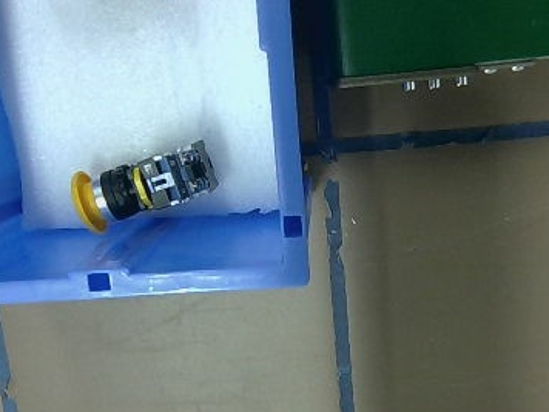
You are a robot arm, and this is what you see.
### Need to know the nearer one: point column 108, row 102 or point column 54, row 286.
point column 54, row 286

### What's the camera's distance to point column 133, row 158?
around 443 mm

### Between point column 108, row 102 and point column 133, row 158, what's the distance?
around 35 mm

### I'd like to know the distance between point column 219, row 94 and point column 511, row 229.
around 209 mm

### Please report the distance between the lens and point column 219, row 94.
around 434 mm

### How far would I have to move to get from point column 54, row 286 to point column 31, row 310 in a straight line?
around 166 mm

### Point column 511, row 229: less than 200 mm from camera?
no

